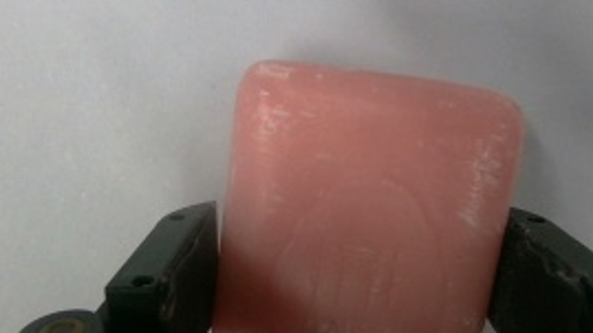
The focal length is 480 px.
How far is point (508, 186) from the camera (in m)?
0.079
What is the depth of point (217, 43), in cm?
11.0
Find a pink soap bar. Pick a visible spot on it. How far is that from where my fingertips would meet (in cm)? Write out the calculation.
Where the fingertips would meet: at (339, 245), depth ≈ 11.2 cm
Pink soap bar: at (375, 155), depth ≈ 7.7 cm
Forward = object depth - fingertip depth = 7.7 - 11.2 = -3.5 cm
Right of the fingertips ≈ 0.3 cm
Down from the fingertips ≈ -1.7 cm
Distance = √(forward² + right² + down²) = √((-3.5)² + 0.3² + (-1.7)²) = 3.9 cm
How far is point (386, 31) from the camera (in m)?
0.109
